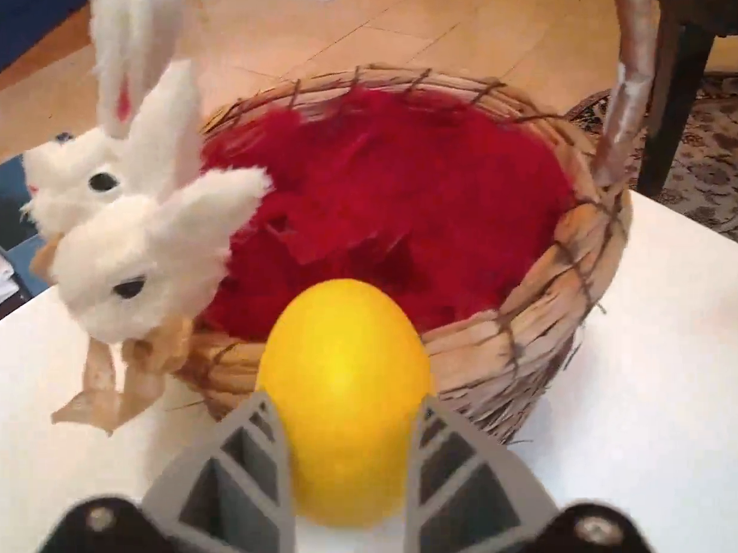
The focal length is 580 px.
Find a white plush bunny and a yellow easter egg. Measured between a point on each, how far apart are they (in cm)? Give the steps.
White plush bunny: at (151, 269), depth ≈ 18.6 cm
Yellow easter egg: at (345, 393), depth ≈ 11.6 cm
Offset in the image plane ≈ 6.8 cm
Depth offset = 18.6 − 11.6 = 7.0 cm
Straight-line distance = √(offset in the image plane² + depth offset²) = √(6.8² + 7.0²) = 9.8 cm
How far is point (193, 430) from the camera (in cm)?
31.5
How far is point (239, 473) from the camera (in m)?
0.09
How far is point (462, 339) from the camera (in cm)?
19.4
